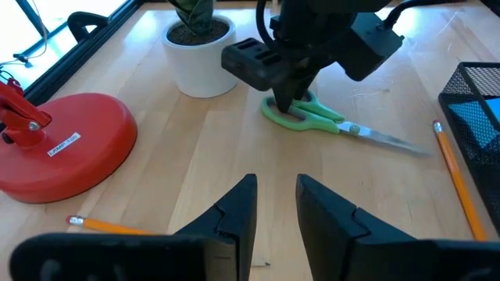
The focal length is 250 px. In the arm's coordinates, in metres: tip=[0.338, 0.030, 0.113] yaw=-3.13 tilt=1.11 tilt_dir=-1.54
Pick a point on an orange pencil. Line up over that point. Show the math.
Orange pencil: at (467, 205)
Spot straight below the gripper: (273, 276)
Gap right in the picture ≈ 0.179 m
Gap up in the picture ≈ 0.054 m
Picture right, in the arm's axes = (cos(yaw), sin(yaw)) = (cos(-3.13), sin(-3.13)) = (-1.000, -0.012)
Picture up, in the arm's axes = (-sin(yaw), cos(yaw)) = (0.012, -1.000)
Move = gap right · picture right + gap up · picture up = 0.179 · (-1.000, -0.012) + 0.054 · (0.012, -1.000) = (-0.178, -0.056) m
Target = tip + move = (0.338, 0.030) + (-0.178, -0.056) = (0.160, -0.026) m
Length of the move = √((-0.178)² + (-0.056)²) = 0.187 m
Lined up to begin with (within 0.02 m)? 0.187 ≥ 0.02, so no
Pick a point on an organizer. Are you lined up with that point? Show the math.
Organizer: at (469, 96)
Spot straight below the gripper: (273, 276)
Gap right in the picture ≈ 0.211 m
Gap up in the picture ≈ 0.152 m
Picture right, in the arm's axes = (cos(yaw), sin(yaw)) = (cos(-3.13), sin(-3.13)) = (-1.000, -0.012)
Picture up, in the arm's axes = (-sin(yaw), cos(yaw)) = (0.012, -1.000)
Move = gap right · picture right + gap up · picture up = 0.211 · (-1.000, -0.012) + 0.152 · (0.012, -1.000) = (-0.209, -0.155) m
Target = tip + move = (0.338, 0.030) + (-0.209, -0.155) = (0.129, -0.125) m
Length of the move = √((-0.209)² + (-0.155)²) = 0.260 m
Lined up (within 0.02 m)? 0.260 ≥ 0.02, so no
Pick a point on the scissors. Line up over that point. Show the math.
Scissors: at (318, 118)
Spot straight below the gripper: (273, 276)
Gap right in the picture ≈ 0.062 m
Gap up in the picture ≈ 0.164 m
Picture right, in the arm's axes = (cos(yaw), sin(yaw)) = (cos(-3.13), sin(-3.13)) = (-1.000, -0.012)
Picture up, in the arm's axes = (-sin(yaw), cos(yaw)) = (0.012, -1.000)
Move = gap right · picture right + gap up · picture up = 0.062 · (-1.000, -0.012) + 0.164 · (0.012, -1.000) = (-0.060, -0.165) m
Target = tip + move = (0.338, 0.030) + (-0.060, -0.165) = (0.278, -0.135) m
Length of the move = √((-0.060)² + (-0.165)²) = 0.176 m
Lined up to begin with (within 0.02 m)? 0.176 ≥ 0.02, so no
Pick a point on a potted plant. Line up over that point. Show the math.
Potted plant: at (198, 35)
Spot straight below the gripper: (273, 276)
Gap right in the picture ≈ -0.080 m
Gap up in the picture ≈ 0.257 m
Picture right, in the arm's axes = (cos(yaw), sin(yaw)) = (cos(-3.13), sin(-3.13)) = (-1.000, -0.012)
Picture up, in the arm's axes = (-sin(yaw), cos(yaw)) = (0.012, -1.000)
Move = gap right · picture right + gap up · picture up = -0.080 · (-1.000, -0.012) + 0.257 · (0.012, -1.000) = (0.083, -0.256) m
Target = tip + move = (0.338, 0.030) + (0.083, -0.256) = (0.421, -0.226) m
Length of the move = √(0.083² + (-0.256)²) = 0.269 m
Lined up to begin with (within 0.02 m)? 0.269 ≥ 0.02, so no
